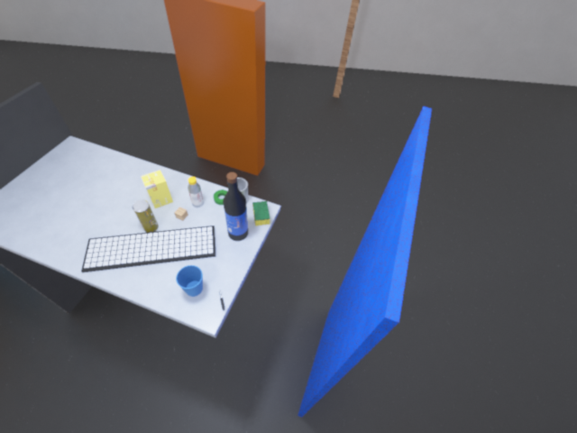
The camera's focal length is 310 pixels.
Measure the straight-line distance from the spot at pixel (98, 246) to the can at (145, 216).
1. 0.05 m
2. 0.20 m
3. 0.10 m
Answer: 2. 0.20 m
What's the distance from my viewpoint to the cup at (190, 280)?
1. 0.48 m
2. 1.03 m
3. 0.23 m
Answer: 2. 1.03 m
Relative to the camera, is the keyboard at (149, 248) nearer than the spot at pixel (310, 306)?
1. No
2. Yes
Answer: 2. Yes
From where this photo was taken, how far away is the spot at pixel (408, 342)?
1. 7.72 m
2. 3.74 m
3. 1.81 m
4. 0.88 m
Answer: 3. 1.81 m
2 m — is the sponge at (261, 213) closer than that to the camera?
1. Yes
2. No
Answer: 1. Yes
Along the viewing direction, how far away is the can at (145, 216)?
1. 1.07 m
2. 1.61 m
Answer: 1. 1.07 m
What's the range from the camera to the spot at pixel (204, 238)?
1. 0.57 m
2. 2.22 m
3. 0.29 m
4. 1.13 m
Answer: 4. 1.13 m
